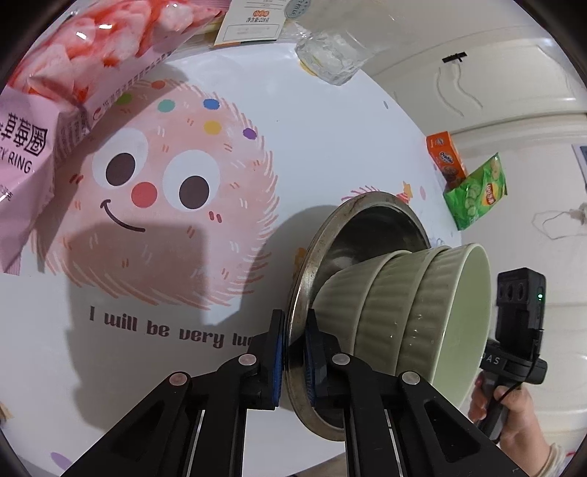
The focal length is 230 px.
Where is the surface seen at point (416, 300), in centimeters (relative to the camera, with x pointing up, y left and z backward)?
(-2.0, -5.1, -8.4)

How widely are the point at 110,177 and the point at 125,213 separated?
23 millimetres

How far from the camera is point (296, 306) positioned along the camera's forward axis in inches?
3.79

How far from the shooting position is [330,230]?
105 millimetres

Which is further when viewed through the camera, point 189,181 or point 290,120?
point 290,120

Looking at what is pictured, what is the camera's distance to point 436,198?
351 millimetres

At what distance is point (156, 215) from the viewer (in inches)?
3.98

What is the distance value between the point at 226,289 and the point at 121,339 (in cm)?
6.7

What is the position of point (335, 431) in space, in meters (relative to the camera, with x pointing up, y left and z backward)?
(-0.099, -0.022, -0.094)

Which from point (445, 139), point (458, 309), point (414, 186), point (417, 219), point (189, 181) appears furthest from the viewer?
point (445, 139)

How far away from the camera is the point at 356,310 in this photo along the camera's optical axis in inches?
4.14

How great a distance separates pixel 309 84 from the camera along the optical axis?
17.8 cm

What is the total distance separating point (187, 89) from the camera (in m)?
0.110

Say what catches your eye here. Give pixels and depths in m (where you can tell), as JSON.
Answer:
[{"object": "green chip bag", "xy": [477, 191], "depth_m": 0.342}, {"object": "orange box", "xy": [445, 158], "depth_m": 0.355}, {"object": "round printed table", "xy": [183, 257], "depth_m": 0.108}, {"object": "steel bowl", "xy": [374, 220], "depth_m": 0.157}, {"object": "crumpled clear wrapper", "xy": [334, 55]}, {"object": "pink strawberry-ring snack bag", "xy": [54, 95]}]

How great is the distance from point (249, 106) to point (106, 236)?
13.0 cm

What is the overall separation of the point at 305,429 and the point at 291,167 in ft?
0.694

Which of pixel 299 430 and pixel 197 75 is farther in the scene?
pixel 299 430

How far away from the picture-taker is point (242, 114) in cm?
13.5
